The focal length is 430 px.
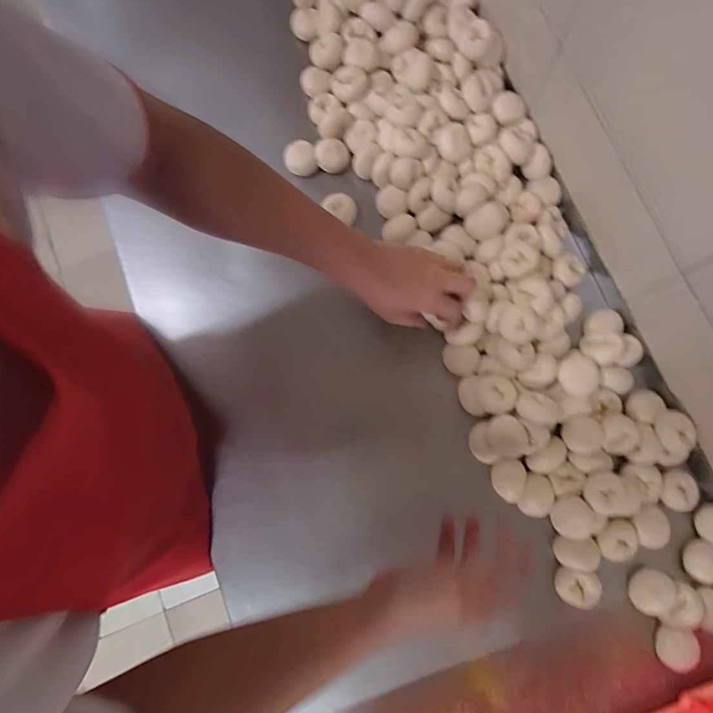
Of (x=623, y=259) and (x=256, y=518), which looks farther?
(x=623, y=259)

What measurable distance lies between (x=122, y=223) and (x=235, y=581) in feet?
1.675

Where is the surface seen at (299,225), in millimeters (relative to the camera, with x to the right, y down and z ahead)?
(-55, -126, 417)

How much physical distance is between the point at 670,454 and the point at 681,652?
8.89 inches

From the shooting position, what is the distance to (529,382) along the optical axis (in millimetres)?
535

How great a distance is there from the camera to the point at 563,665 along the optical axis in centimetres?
49.5

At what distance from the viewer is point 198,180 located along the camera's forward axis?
1.264ft

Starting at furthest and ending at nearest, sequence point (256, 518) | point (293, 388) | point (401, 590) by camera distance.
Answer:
point (293, 388) > point (256, 518) > point (401, 590)

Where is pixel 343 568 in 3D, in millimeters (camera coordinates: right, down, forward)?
(-16, 259, 517)

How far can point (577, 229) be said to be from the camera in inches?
23.10

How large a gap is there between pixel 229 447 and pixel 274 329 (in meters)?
0.175

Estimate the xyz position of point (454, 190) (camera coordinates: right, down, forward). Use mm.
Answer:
(131, -221, 574)

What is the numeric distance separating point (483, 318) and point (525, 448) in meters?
0.167

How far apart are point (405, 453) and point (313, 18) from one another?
656 millimetres

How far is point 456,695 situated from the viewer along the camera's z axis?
503 mm

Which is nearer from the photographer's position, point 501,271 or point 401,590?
point 401,590

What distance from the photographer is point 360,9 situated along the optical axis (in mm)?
631

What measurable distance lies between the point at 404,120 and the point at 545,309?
12.42 inches

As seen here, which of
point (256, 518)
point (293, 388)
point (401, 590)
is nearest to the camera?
point (401, 590)

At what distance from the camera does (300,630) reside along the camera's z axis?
0.360m

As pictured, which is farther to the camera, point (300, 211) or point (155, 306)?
point (155, 306)

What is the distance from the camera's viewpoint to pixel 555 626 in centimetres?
50.4

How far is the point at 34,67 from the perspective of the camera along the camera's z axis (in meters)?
0.263
